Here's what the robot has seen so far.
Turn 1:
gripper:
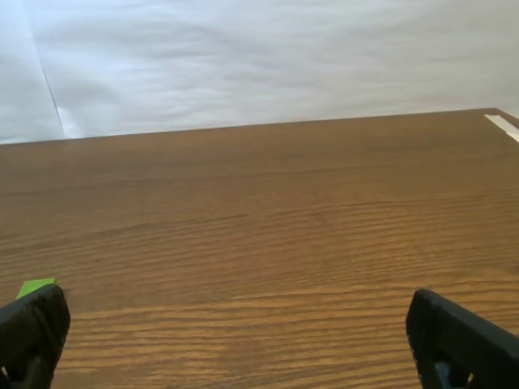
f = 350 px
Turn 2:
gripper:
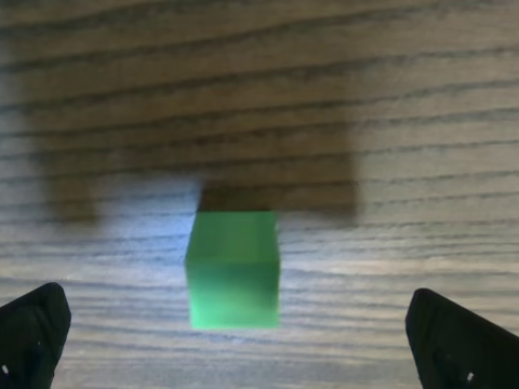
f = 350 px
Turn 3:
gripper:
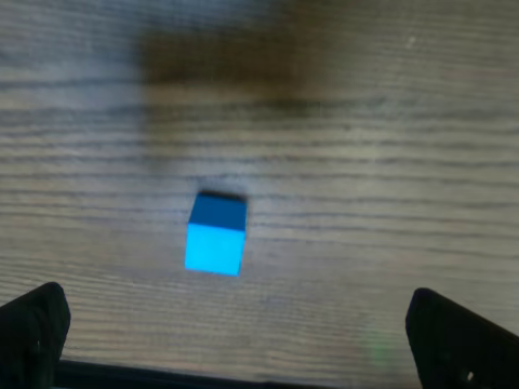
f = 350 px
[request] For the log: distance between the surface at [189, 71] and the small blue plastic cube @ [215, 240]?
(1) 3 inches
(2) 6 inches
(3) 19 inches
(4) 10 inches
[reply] (1)
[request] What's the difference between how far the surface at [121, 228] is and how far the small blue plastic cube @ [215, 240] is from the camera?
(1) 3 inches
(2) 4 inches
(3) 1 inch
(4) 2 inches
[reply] (3)
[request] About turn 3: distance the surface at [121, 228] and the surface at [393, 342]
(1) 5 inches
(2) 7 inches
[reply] (2)
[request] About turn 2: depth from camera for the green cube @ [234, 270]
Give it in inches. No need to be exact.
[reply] 4 inches
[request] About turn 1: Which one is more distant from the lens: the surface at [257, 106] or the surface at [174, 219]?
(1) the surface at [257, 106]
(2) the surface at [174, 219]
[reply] (1)
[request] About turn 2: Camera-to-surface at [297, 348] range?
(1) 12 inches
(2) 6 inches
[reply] (2)
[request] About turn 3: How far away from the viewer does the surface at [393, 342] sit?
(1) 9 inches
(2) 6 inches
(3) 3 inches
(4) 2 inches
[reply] (1)
